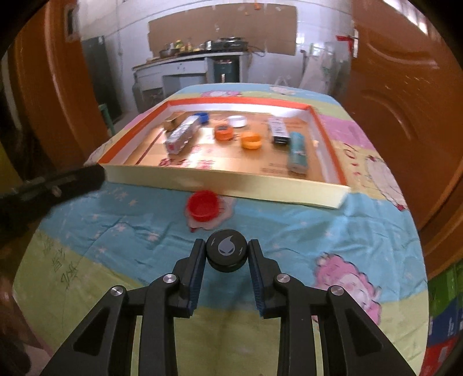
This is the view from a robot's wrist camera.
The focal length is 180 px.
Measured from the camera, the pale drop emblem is 0.12 metres away.
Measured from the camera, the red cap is 0.17 metres away.
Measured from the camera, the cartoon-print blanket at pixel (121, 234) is 0.16 metres away.
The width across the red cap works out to 0.03 metres.
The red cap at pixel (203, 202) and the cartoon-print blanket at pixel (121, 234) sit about 0.09 metres from each other.
